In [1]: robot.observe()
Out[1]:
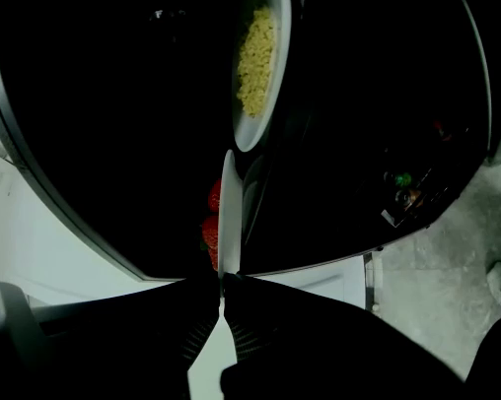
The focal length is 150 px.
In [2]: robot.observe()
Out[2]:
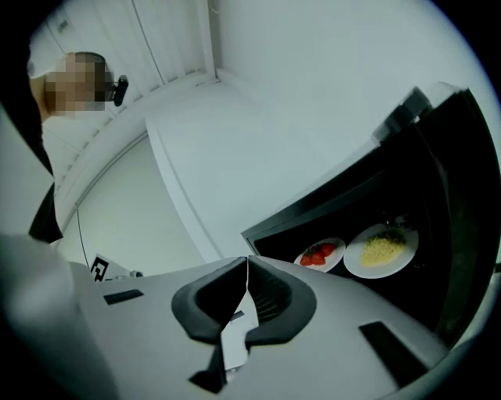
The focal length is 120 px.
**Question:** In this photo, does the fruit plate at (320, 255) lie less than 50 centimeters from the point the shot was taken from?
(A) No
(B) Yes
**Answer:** (B)

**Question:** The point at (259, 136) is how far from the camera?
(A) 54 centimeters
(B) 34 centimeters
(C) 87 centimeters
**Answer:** (C)

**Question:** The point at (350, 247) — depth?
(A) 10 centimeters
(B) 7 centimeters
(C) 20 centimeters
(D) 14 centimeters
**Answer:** (C)

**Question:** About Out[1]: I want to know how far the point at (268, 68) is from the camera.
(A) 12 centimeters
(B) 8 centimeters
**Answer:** (B)

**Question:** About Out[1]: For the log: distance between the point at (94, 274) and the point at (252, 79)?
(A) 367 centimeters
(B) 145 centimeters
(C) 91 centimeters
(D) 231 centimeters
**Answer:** (C)

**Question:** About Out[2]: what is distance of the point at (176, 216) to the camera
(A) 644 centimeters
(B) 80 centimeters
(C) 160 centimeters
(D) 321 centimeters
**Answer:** (B)

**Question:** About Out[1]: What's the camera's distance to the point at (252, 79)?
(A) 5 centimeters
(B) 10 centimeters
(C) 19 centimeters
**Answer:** (B)

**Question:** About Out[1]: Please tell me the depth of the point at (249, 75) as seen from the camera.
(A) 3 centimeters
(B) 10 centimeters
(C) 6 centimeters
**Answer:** (B)

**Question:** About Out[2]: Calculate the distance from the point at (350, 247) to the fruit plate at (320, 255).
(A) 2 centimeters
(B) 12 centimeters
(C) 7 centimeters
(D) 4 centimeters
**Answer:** (C)

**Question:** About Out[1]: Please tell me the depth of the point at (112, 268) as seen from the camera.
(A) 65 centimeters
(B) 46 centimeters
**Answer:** (B)

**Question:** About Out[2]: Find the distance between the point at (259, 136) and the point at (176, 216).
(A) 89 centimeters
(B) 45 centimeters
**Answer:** (A)

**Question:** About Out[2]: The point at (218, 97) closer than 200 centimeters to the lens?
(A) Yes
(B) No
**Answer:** (A)

